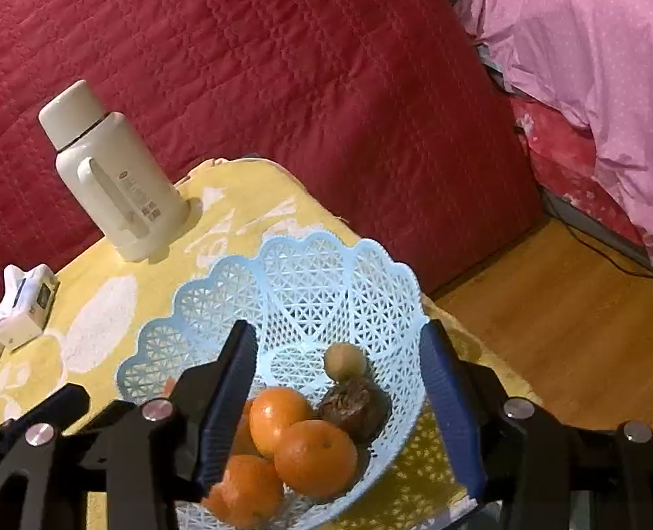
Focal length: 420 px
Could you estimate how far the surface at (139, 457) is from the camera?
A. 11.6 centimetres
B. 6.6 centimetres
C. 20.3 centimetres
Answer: B.
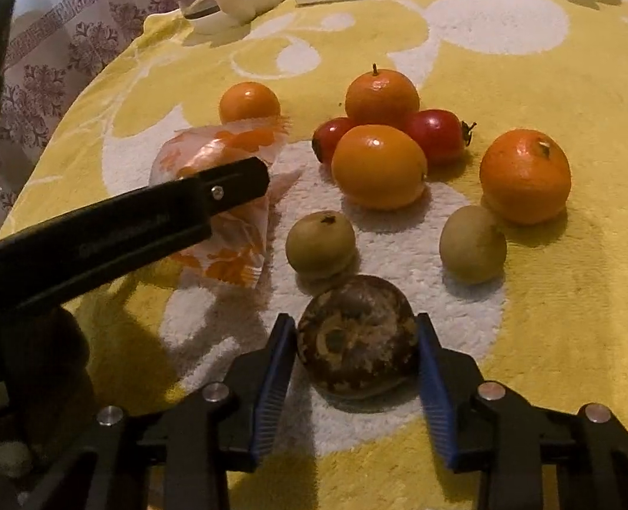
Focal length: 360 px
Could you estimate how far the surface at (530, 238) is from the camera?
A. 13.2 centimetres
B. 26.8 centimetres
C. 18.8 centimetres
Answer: A.
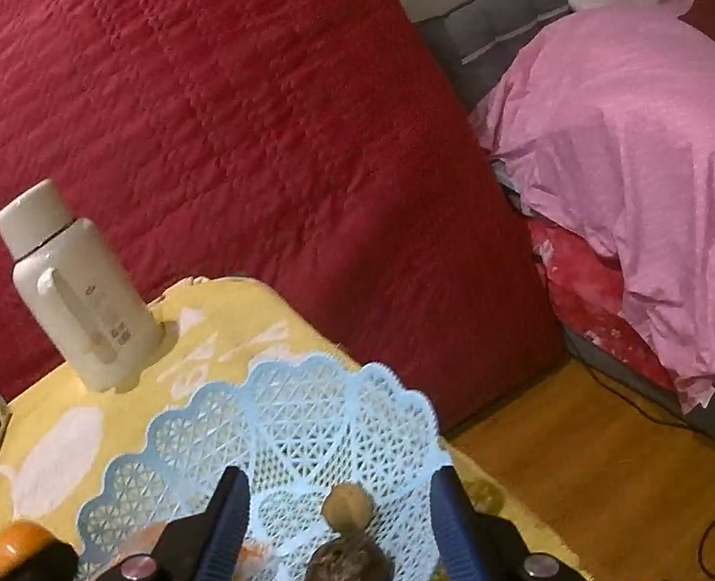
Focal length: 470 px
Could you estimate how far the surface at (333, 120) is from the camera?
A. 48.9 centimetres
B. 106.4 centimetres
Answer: B.
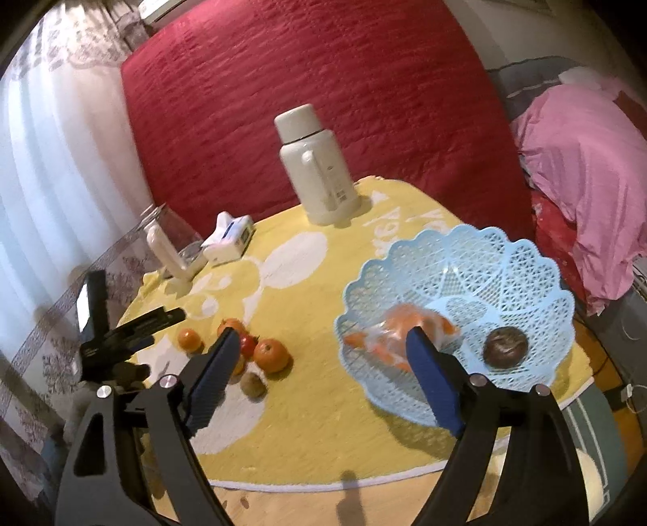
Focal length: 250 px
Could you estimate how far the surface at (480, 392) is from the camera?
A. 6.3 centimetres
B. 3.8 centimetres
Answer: A.
